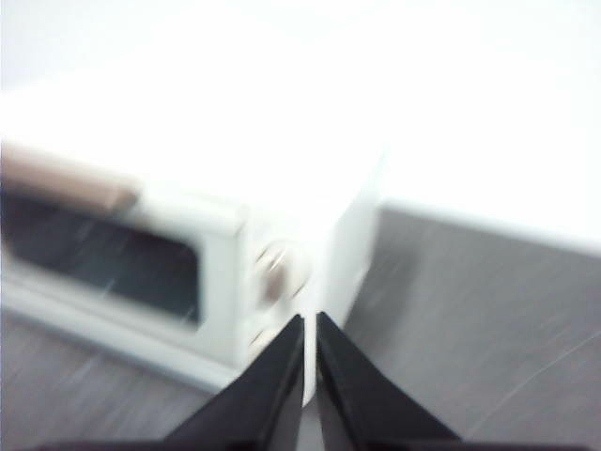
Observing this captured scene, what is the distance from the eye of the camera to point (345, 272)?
350 millimetres

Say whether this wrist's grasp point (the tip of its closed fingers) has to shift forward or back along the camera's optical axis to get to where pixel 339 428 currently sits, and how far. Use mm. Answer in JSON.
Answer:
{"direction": "back", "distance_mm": 42}

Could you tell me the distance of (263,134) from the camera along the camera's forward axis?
0.365 m

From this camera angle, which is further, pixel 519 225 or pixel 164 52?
pixel 164 52

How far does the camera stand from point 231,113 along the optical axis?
41.2 cm

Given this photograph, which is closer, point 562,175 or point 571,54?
point 571,54

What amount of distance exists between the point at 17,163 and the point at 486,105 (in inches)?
23.37

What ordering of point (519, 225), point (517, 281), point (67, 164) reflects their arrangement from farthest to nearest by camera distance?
1. point (519, 225)
2. point (517, 281)
3. point (67, 164)

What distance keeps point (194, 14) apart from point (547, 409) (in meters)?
0.751

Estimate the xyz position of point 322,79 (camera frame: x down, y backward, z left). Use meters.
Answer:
(-0.239, -0.700, -0.024)

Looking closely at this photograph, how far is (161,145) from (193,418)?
0.943 feet

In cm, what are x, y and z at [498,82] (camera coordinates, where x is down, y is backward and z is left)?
(-20.6, -61.6, -27.5)

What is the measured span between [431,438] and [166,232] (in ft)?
0.925

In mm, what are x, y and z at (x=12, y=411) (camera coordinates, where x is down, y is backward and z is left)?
(154, -346, 242)

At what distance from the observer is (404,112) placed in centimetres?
67.9

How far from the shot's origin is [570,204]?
2.148ft

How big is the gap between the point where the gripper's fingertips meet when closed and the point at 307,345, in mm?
204

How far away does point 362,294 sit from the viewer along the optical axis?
0.516 meters

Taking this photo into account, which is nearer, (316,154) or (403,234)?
(316,154)

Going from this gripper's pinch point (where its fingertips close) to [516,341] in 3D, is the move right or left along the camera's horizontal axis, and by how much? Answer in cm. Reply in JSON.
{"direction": "right", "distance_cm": 22.8}

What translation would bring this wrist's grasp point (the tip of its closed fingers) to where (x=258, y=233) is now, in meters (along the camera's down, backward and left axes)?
(-0.023, -0.162, 0.034)

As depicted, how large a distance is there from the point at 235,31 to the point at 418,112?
335 mm

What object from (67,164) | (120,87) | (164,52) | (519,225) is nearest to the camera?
(67,164)

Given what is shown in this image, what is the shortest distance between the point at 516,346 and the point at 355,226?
258 millimetres

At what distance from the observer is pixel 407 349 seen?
17.46 inches

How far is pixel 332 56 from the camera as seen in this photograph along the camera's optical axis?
0.679m

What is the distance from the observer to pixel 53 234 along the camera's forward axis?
37.8 cm
